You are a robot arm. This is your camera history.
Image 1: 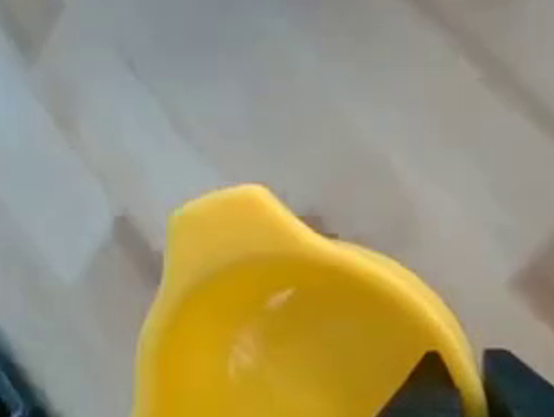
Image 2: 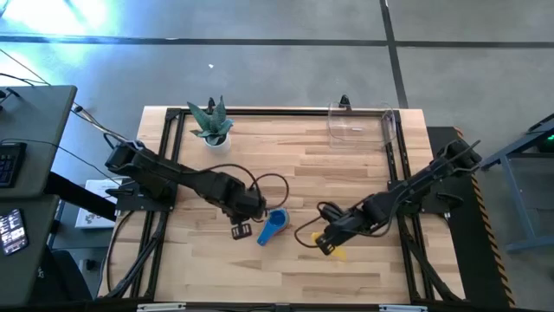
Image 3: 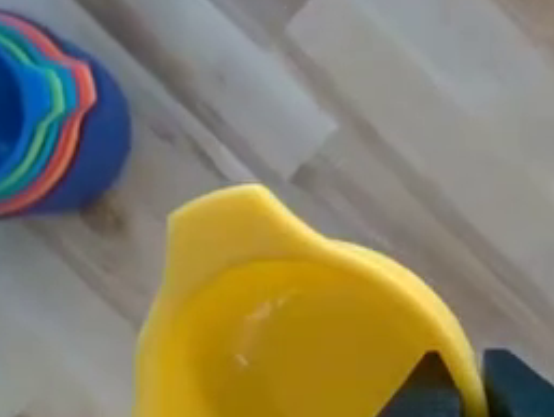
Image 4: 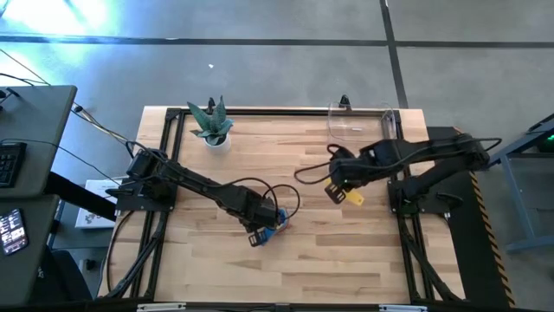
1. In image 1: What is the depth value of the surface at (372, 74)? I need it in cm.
~21.6 cm
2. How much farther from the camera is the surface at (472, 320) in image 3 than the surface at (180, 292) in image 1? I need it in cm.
20.0 cm
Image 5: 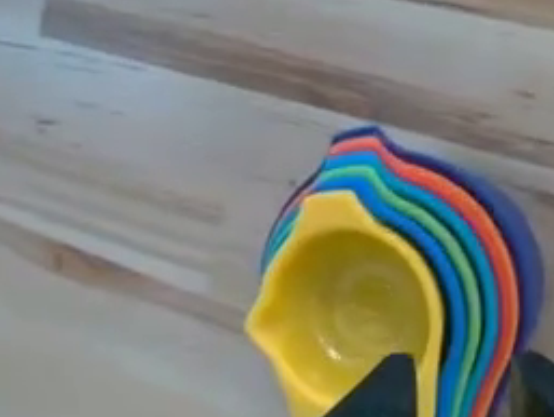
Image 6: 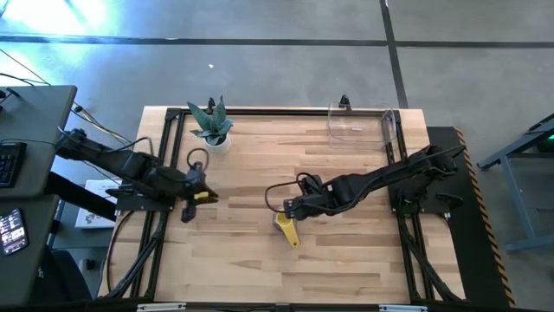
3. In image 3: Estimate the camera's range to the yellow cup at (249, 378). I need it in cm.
~11.6 cm
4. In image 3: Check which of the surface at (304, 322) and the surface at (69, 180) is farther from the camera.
The surface at (69, 180)
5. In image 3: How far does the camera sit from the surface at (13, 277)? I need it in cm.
~36.8 cm
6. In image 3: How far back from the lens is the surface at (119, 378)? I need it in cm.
~35.1 cm
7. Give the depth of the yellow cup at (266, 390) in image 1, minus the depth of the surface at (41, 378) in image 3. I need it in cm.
-24.7 cm
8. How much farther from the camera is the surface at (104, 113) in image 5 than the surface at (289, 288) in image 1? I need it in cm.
21.8 cm
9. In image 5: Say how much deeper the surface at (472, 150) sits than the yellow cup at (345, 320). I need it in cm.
~4.2 cm
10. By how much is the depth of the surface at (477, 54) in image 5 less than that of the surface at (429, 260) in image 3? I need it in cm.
7.4 cm
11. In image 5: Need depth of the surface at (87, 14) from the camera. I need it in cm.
~33.0 cm
